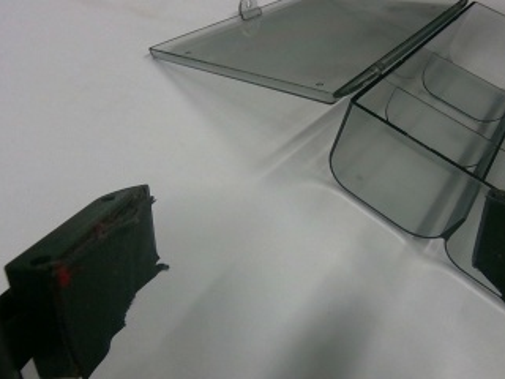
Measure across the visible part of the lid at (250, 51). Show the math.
Physical span: about 14.7 cm
Endpoints: (150, 51), (411, 51)
Span in pixels = 411 - 150 = 261 px
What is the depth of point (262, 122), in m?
0.184
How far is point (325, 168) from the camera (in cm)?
17.2
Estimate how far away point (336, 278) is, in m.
0.136
